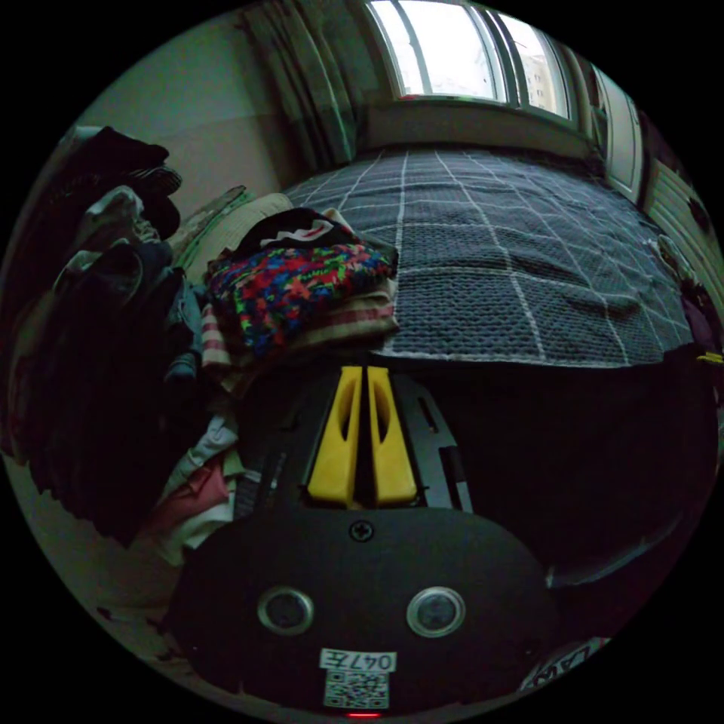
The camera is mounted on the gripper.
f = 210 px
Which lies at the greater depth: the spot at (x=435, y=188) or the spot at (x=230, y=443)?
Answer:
spot at (x=435, y=188)
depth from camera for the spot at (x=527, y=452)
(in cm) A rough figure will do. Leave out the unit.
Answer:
18
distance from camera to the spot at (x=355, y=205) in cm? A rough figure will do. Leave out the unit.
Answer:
58
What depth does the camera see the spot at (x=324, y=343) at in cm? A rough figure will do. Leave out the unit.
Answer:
26
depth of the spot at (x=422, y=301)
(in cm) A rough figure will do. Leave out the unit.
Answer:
32
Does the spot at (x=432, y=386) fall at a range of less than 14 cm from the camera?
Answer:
No
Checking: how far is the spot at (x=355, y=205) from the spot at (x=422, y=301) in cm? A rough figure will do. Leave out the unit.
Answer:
52
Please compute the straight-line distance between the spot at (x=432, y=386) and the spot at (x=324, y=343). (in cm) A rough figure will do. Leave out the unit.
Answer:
14
